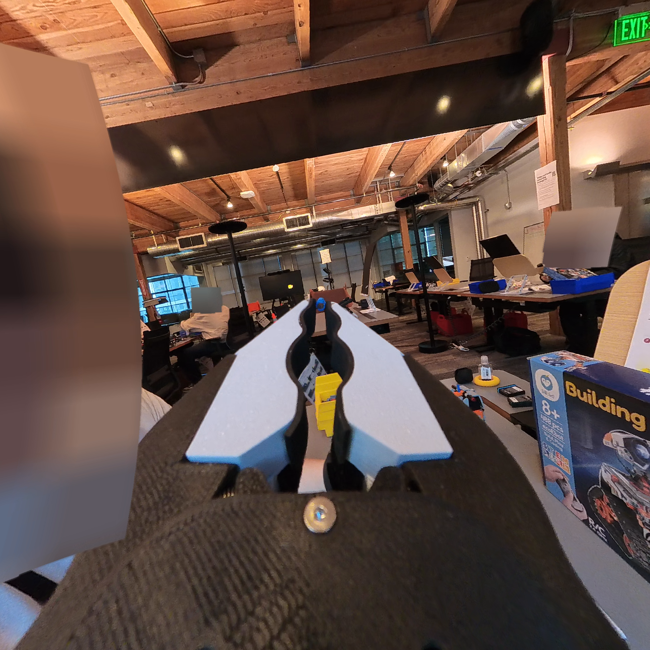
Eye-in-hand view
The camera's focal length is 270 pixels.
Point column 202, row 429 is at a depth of 70 mm.
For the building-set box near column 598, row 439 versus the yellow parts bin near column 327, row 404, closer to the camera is the building-set box.
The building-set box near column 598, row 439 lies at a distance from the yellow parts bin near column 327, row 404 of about 491 mm.
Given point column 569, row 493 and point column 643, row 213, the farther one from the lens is point column 643, row 213.
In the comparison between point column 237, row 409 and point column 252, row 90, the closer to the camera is point column 237, row 409.
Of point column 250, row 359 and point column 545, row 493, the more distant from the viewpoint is point column 545, row 493.
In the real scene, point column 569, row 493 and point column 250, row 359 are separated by 544 mm, point to point.
